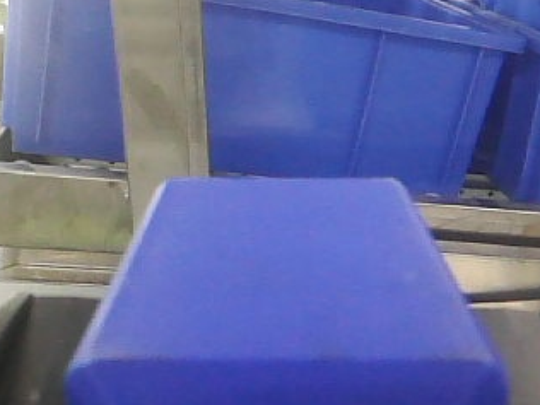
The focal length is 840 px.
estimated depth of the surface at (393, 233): 109 mm
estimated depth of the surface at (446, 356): 78 mm
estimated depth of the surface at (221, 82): 722 mm
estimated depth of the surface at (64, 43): 671 mm
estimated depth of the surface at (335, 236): 110 mm
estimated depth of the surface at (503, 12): 858 mm
